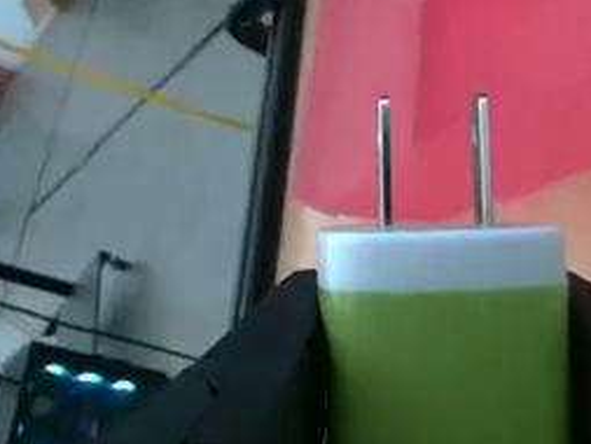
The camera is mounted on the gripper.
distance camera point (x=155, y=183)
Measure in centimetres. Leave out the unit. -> 336.7
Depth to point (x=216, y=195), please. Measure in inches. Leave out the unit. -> 109.3
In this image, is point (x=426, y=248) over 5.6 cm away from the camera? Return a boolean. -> True
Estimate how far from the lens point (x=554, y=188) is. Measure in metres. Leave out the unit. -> 0.318
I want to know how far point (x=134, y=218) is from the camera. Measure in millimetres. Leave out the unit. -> 3444
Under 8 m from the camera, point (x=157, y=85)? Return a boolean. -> True
